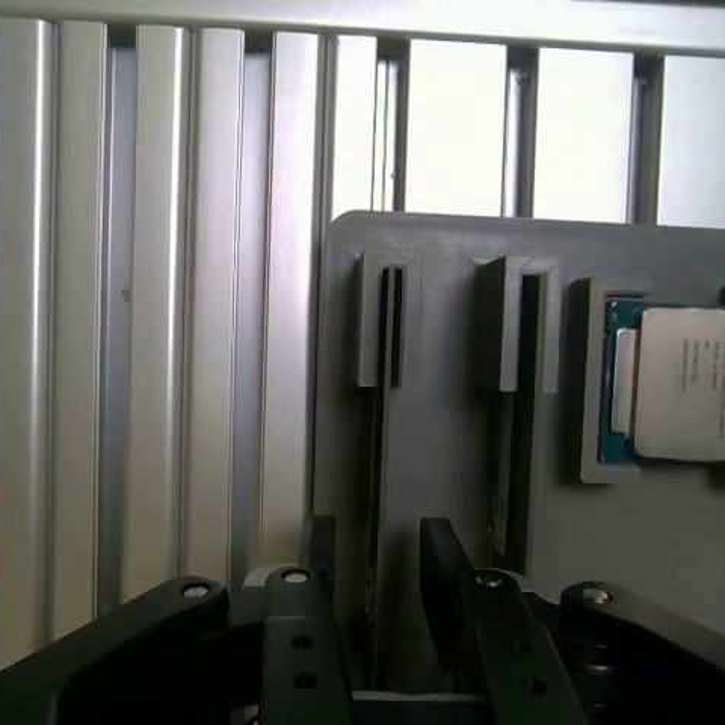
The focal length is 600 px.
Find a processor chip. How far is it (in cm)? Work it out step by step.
Position in the image: (686, 379)
Opposite edges: (690, 461), (696, 307)
Size in pixels = √((696 − 690)² + (461 − 307)²) = 154 px
Real size ≈ 4.3 cm
Depth = focal length × real size / size in pixels = 600 × 4.3 / 154 = 16.8 cm
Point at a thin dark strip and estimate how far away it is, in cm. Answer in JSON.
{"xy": [376, 453], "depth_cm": 16.3}
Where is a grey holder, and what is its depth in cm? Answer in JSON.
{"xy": [435, 302], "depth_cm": 17.4}
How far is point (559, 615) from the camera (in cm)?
10.4
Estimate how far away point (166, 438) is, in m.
0.18
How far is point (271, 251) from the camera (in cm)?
17.8
